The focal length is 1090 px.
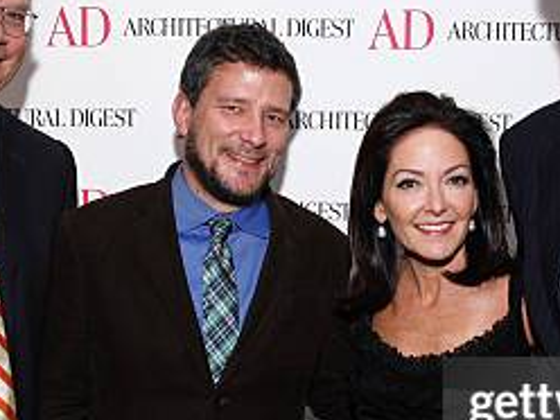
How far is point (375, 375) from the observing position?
241cm

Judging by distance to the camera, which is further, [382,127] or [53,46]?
[53,46]

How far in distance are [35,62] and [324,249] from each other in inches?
59.2

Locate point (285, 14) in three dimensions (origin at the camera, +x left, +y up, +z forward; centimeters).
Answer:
(-2, 64, 361)

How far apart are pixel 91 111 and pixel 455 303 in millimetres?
1653

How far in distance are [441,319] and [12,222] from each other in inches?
39.7

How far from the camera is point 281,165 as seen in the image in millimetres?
3661

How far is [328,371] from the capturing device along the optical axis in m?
2.58

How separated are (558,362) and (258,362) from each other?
2.19 feet

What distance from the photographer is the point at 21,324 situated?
249 centimetres

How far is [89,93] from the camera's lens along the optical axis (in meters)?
3.66

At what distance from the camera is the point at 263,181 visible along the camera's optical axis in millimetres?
2459

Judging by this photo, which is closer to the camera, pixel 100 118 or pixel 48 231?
pixel 48 231

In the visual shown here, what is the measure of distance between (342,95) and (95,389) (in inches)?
60.0

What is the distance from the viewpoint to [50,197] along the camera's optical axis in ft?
8.69

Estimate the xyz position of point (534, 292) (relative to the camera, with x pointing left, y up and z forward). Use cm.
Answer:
(-52, -17, 220)

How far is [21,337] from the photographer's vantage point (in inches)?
98.1

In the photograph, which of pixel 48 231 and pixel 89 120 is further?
pixel 89 120

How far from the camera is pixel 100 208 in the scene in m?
2.51

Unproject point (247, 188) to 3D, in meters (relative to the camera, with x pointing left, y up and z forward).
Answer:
(0.07, 0.05, 2.43)

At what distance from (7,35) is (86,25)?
1269 millimetres
